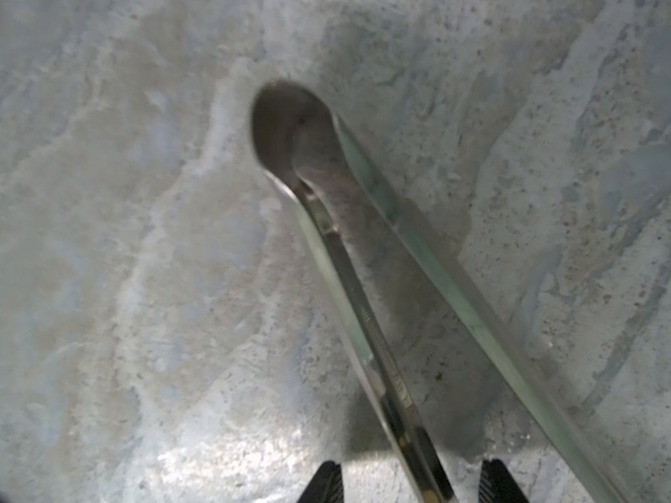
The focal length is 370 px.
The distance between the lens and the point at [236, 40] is 0.095 m.
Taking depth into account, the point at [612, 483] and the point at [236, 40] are 0.153 m apart.
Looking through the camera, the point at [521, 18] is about 0.085 m away.
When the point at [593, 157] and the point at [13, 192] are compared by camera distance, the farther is the point at [13, 192].
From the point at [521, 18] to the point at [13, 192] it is 0.129 m.
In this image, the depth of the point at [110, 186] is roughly 0.104 m.
